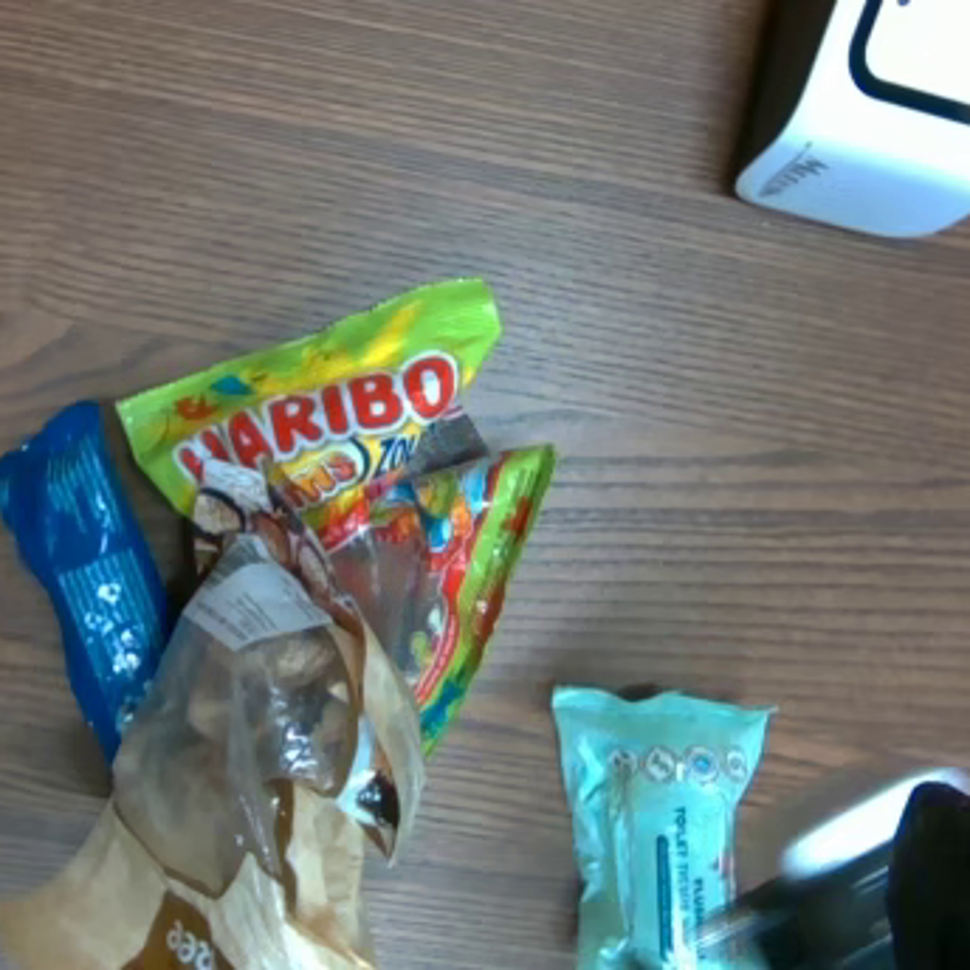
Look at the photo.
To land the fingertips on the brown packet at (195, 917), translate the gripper 59mm to the left, 158mm down and 121mm forward.
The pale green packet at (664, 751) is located 285mm from the end effector's fingertips.
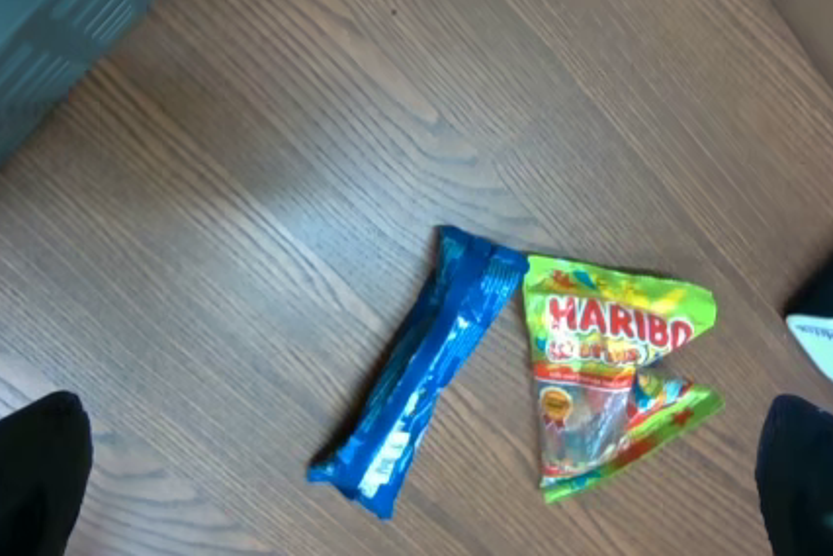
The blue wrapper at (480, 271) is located 316mm from the end effector's fingertips.
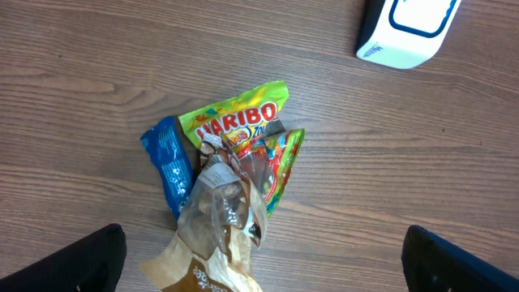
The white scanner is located 331mm from the end effector's fingertips.
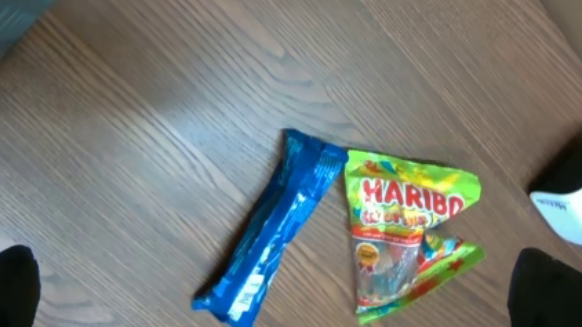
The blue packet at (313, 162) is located 297mm from the end effector's fingertips.
